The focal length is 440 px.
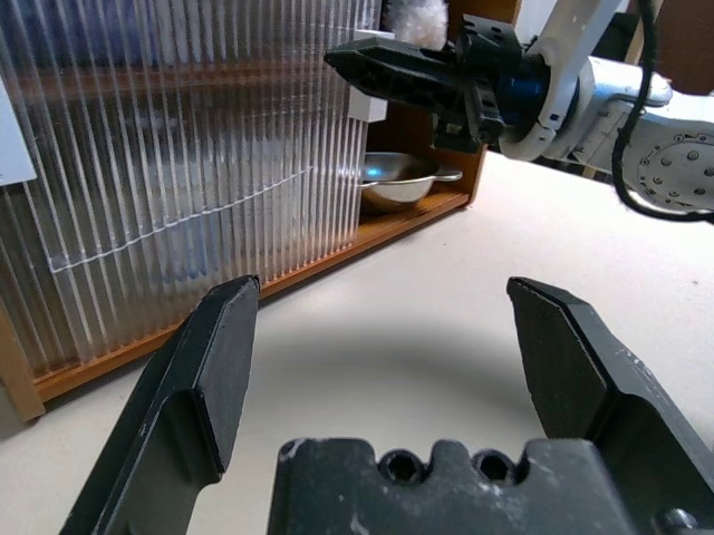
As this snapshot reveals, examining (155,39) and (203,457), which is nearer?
(203,457)

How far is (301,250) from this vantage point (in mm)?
341

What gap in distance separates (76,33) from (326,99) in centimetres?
15.4

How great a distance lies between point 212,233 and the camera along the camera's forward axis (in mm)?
274

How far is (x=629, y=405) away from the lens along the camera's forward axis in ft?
0.221

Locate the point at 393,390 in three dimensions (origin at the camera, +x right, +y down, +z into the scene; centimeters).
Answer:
(2.2, 7.2, 26.0)

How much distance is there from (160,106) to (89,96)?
1.30 inches

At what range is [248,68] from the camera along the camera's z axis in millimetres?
252

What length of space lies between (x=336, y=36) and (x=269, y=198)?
0.382ft

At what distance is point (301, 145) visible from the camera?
0.994 ft

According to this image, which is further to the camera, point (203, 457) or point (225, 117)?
point (225, 117)

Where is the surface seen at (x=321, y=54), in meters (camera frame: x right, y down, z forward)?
(-0.022, -0.141, 0.286)

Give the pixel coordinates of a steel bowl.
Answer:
(396,183)

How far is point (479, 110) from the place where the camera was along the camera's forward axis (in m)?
0.204

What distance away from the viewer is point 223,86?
0.244 m

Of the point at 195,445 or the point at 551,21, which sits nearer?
the point at 195,445

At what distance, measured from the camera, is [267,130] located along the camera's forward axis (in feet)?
0.908

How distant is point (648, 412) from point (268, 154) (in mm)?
259
